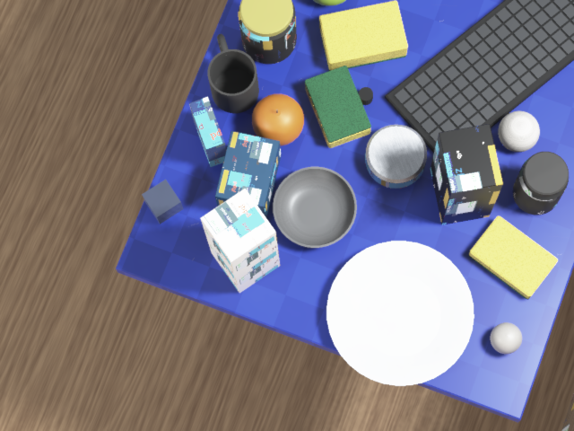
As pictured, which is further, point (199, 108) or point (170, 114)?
point (170, 114)

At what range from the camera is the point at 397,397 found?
284.0 centimetres

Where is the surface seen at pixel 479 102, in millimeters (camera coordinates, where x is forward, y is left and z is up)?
(2146, -271, 158)

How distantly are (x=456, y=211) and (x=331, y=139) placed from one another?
0.673 ft

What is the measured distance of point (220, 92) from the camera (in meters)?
2.095

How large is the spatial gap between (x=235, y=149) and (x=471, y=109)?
0.340 meters

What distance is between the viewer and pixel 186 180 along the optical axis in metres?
2.146

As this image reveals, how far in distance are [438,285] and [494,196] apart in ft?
0.526

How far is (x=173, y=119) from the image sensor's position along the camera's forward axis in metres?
2.986

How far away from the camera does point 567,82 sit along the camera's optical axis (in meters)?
2.168

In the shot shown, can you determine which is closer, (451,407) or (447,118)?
(447,118)

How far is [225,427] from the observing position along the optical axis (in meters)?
2.834

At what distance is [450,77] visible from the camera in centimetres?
215.6

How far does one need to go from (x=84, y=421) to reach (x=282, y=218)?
90.2 cm

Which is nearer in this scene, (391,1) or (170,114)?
(391,1)

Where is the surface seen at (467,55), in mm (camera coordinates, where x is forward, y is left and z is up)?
(2164, -256, 227)

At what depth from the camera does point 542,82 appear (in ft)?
7.068

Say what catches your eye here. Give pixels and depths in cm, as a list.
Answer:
- mug (232, 79): 217.7 cm
- box (241, 240): 191.9 cm
